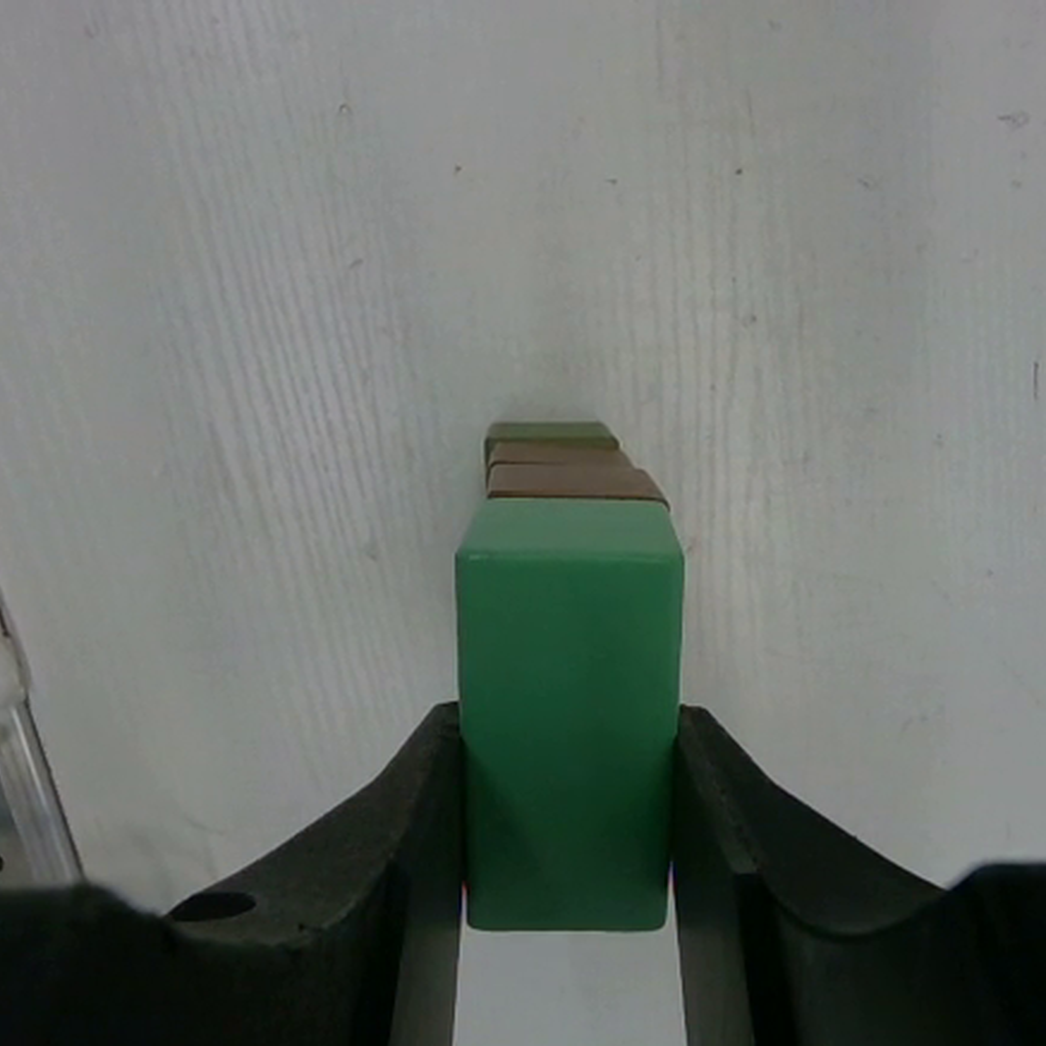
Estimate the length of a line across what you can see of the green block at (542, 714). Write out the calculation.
Physical span ≈ 2.9 cm
Edges: (460, 714), (676, 714)
Span in the image = 676 − 460 = 216 px
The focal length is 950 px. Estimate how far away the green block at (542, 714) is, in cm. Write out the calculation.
Depth = focal length × physical span / span in the image = 950 × 2.9 / 216 = 12.8 cm
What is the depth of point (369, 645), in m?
0.245
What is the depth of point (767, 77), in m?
0.215
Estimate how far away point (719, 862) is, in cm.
9.3
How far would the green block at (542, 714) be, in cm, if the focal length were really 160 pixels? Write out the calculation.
Depth = focal length × physical span / span in the image = 160 × 2.9 / 216 = 2.1 cm
